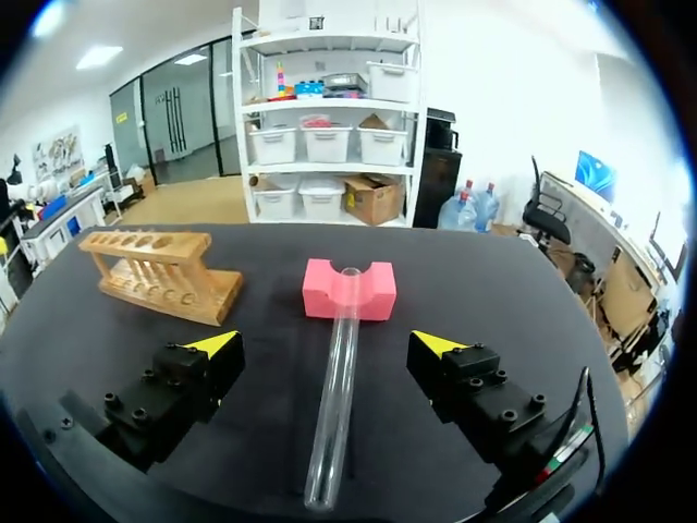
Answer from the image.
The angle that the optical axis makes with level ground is 39 deg.
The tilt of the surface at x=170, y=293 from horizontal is 2 deg.
